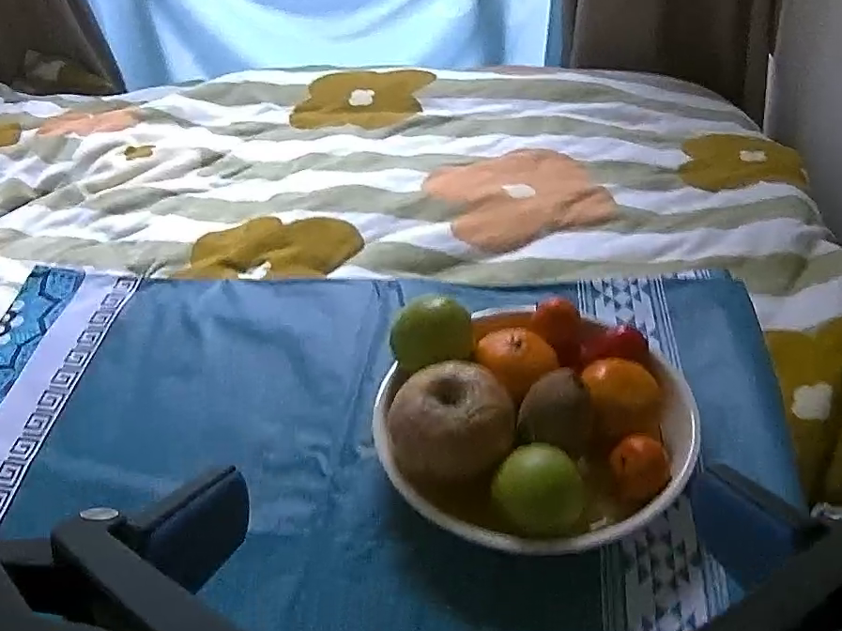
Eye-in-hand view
Pushing it toward the image centre, which direction does the white bowl at pixel x=681, y=419 go: left or right?
A) right
B) left
B
Once the photo is flipped left to right, which side of the frame holds the kiwi, right or left?
A) left
B) right
A
If the robot grabbed at the view's centre and missed the white bowl at pixel x=681, y=419, on which side of the white bowl at pixel x=681, y=419 did that attempt land, right or left?
A) right
B) left
B
